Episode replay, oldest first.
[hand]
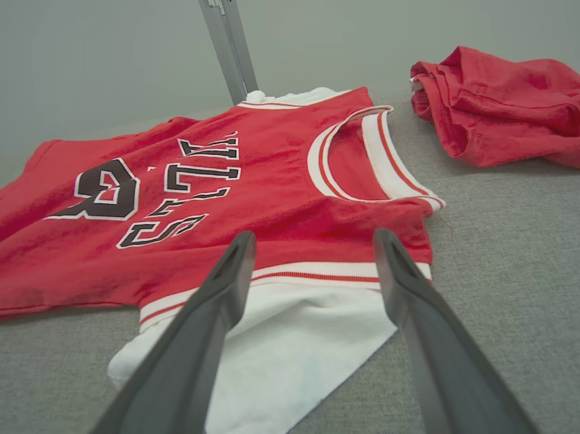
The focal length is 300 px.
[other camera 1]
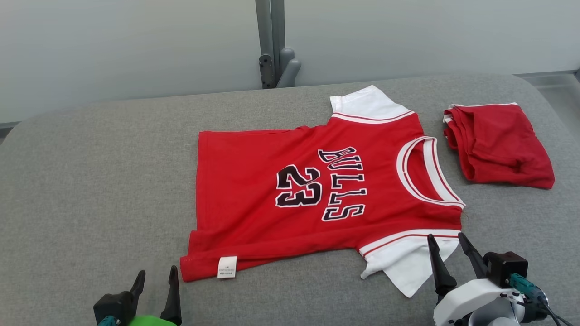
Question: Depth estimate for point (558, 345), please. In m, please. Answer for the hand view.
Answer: 0.131 meters

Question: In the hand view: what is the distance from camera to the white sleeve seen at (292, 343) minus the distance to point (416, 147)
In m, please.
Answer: -0.101 meters

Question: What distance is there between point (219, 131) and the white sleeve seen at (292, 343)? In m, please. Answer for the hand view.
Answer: 0.242 meters

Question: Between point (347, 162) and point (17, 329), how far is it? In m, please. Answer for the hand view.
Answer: 0.262 meters

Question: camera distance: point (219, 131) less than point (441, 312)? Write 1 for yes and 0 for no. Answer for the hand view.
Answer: 0

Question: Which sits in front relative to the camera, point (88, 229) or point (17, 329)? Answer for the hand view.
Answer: point (17, 329)

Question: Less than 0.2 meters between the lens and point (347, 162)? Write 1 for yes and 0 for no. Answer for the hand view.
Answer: 0

